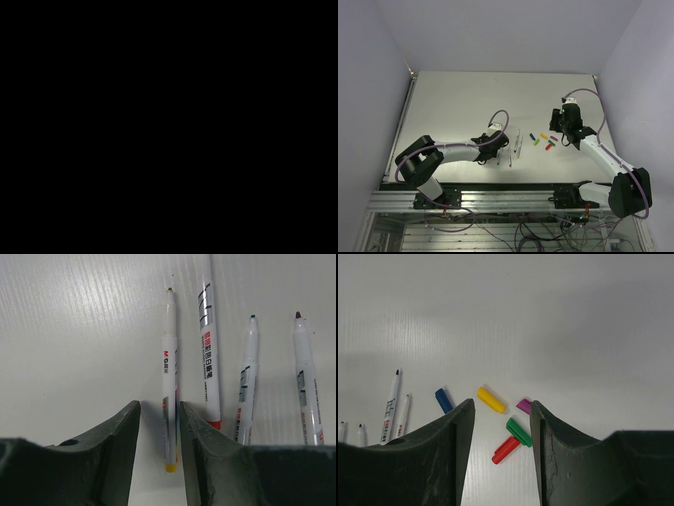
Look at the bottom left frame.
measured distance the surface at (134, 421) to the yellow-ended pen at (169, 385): 36 mm.
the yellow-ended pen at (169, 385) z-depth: 147 mm.
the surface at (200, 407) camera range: 148 mm.
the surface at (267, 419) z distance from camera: 144 mm.
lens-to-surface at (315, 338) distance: 131 mm.
